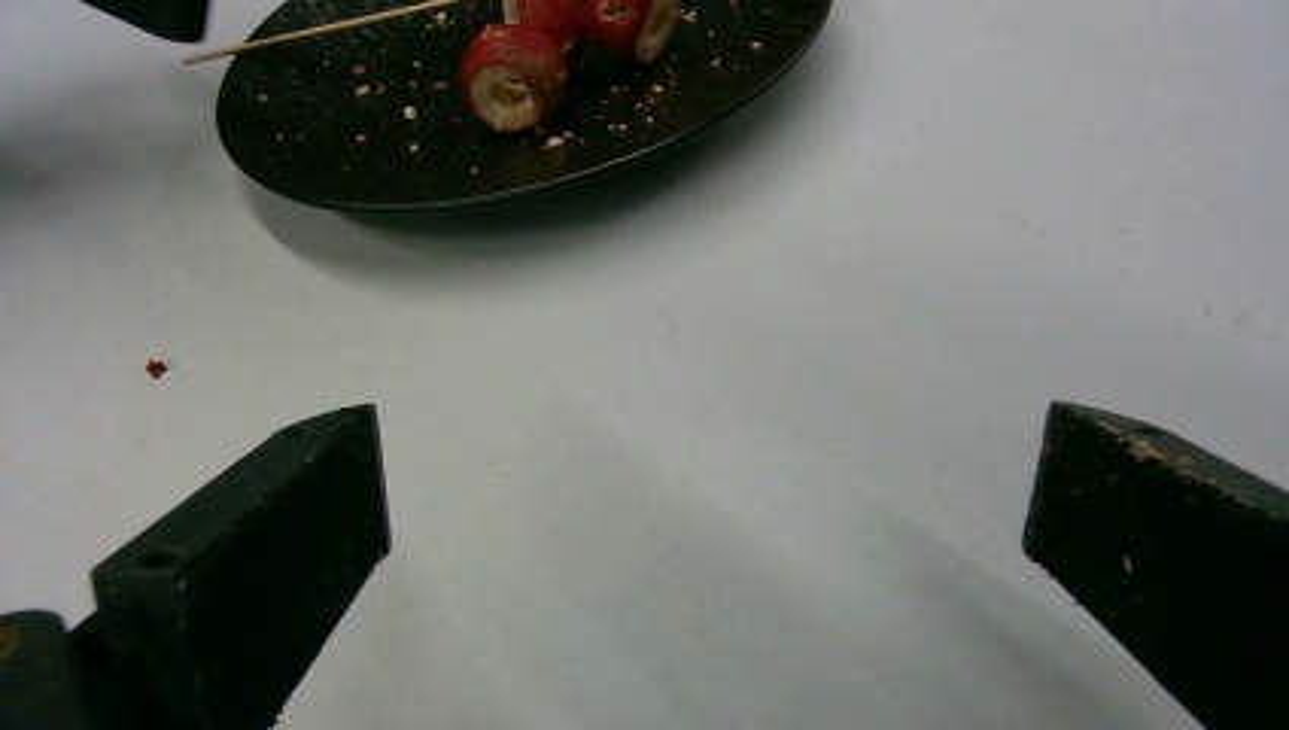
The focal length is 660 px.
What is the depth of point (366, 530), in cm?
8.5
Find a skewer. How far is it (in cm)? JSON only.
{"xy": [320, 31], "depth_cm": 24.9}
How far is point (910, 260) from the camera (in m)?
0.16
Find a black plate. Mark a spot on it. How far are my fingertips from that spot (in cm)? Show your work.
Where the fingertips would meet: pixel (695, 403), depth ≈ 11.2 cm
Black plate: pixel (351, 132), depth ≈ 21.0 cm
Ahead = object depth − fingertip depth = 21.0 − 11.2 = 9.8 cm
Right of the fingertips ≈ -10.2 cm
Down from the fingertips ≈ -8.1 cm
Distance = √(ahead² + right² + down²) = √(9.8² + (-10.2)² + (-8.1)²) = 16.3 cm
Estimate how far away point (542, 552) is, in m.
0.13
